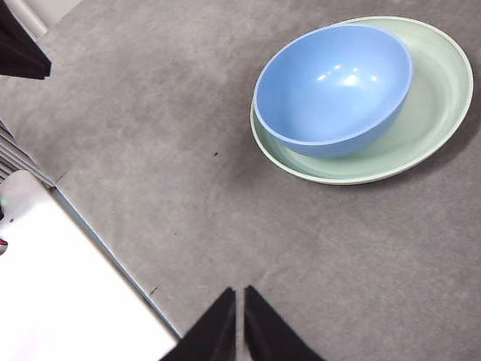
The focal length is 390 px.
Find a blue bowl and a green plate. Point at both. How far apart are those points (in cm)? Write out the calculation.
Blue bowl: pixel (330, 92), depth ≈ 39.9 cm
Green plate: pixel (435, 108), depth ≈ 35.3 cm
Gap across the image ≈ 8.7 cm
Depth gap = 39.9 - 35.3 = 4.6 cm
Distance = √(gap across the image² + depth gap²) = √(8.7² + 4.6²) = 9.8 cm
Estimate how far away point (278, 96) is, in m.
0.389
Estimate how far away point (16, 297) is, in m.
0.424
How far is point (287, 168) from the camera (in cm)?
35.1
